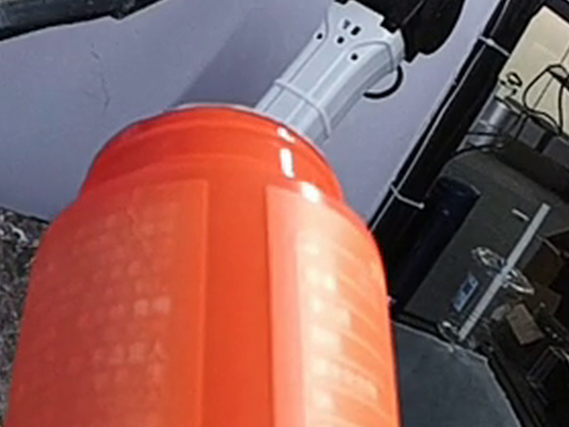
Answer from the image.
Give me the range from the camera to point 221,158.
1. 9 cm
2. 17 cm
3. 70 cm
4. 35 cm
1
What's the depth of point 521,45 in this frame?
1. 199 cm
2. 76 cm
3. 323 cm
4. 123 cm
2
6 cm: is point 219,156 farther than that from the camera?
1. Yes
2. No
1
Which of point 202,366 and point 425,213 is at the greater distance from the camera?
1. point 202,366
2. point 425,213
2
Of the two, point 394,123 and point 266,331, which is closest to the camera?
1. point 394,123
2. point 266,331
2
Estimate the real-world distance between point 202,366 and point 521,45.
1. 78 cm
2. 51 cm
1
